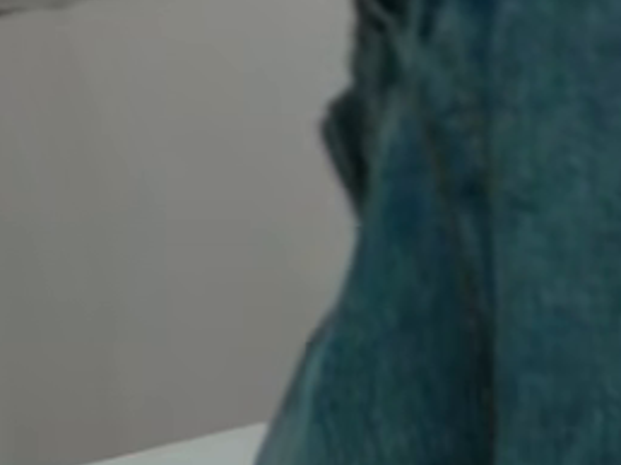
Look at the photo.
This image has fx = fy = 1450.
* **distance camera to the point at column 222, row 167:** 80.8 cm
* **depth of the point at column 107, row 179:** 93.4 cm
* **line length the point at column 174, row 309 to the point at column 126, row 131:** 11.3 cm
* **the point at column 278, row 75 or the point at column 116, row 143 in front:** the point at column 278, row 75
